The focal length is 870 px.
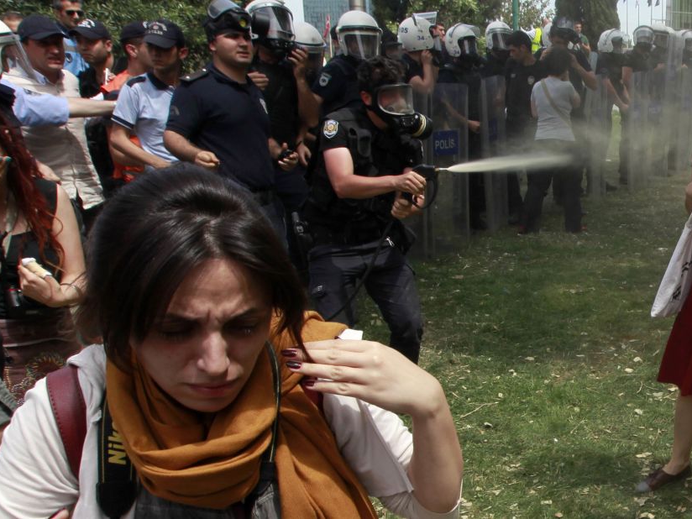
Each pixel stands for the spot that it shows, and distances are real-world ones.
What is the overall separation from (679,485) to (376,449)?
3.01 meters

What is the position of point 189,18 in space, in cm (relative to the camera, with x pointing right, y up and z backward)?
(-219, 338, -1219)

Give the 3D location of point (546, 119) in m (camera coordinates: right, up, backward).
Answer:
(2.38, 1.66, -10.26)

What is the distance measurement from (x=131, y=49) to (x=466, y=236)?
173 inches

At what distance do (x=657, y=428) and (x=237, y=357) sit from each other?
3.86m

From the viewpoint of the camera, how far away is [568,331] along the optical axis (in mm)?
6441

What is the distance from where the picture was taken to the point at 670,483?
404 cm

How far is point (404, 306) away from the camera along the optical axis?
4514 mm

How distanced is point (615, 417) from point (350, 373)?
383 centimetres

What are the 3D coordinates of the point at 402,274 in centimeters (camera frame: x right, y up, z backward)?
(30, -8, -456)

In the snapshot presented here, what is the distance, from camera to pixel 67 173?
16.7 feet

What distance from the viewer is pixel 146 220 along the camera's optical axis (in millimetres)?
1380

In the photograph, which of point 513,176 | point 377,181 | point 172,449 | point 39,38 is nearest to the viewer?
point 172,449

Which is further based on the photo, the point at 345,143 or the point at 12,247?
the point at 345,143

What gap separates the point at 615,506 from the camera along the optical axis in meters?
3.93

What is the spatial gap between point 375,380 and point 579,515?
283 centimetres

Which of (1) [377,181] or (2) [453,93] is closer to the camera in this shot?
(1) [377,181]

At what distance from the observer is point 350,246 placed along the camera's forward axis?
449 cm

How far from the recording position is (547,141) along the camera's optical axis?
33.8 feet

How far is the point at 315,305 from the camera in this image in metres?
4.47

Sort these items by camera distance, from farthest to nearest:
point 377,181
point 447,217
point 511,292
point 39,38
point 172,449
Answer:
point 447,217 > point 511,292 > point 39,38 > point 377,181 > point 172,449

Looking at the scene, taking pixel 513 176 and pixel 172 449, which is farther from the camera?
pixel 513 176

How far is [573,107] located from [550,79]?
1.64ft
